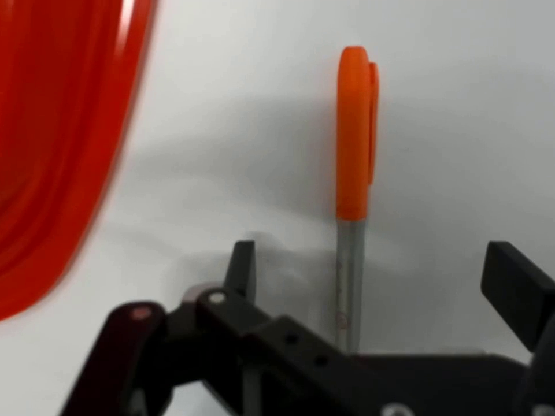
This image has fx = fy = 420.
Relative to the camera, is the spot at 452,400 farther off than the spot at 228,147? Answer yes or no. No
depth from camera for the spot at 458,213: 7.2 inches, roughly.
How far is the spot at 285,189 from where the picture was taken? 6.8 inches from the camera.
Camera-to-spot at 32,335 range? I'd say 7.3 inches.
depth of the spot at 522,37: Maybe 6.4 inches.
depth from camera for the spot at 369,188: Roughly 6.9 inches from the viewpoint.
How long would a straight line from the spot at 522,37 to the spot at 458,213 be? Around 2.9 inches.
